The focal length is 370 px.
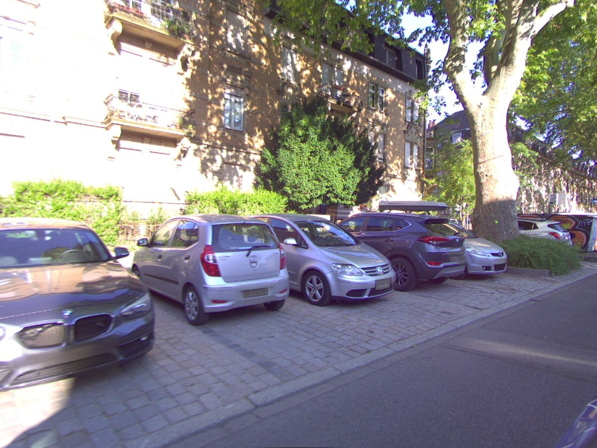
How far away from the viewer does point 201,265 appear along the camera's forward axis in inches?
201

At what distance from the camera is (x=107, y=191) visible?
38.0 feet

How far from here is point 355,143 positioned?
17833 mm

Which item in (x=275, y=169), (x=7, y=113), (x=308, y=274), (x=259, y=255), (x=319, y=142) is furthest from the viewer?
(x=275, y=169)

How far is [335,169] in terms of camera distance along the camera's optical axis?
17.2m

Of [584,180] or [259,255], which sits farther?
[584,180]

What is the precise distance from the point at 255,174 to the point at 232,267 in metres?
14.9

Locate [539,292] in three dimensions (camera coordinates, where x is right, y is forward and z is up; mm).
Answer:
(5237, 8026, -1440)

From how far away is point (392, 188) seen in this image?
2794cm

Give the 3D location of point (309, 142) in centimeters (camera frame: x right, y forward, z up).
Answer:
(53, 1700, 359)

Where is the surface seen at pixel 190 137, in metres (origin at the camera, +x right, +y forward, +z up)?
(-4.91, 16.91, 3.78)

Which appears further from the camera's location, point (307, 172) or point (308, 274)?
point (307, 172)

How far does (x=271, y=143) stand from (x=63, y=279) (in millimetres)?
17536

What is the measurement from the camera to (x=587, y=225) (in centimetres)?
1558

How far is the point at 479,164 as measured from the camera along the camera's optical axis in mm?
12743

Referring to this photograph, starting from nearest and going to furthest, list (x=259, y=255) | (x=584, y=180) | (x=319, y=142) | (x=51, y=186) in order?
(x=259, y=255), (x=51, y=186), (x=319, y=142), (x=584, y=180)

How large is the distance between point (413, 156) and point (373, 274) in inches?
999

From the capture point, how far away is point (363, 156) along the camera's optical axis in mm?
18527

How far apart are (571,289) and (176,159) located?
1469cm

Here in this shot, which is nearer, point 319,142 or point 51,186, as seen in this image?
point 51,186

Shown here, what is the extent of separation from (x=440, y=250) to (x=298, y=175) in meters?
10.1

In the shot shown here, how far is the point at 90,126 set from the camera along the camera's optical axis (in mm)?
14333

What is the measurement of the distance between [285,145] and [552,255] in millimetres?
11372
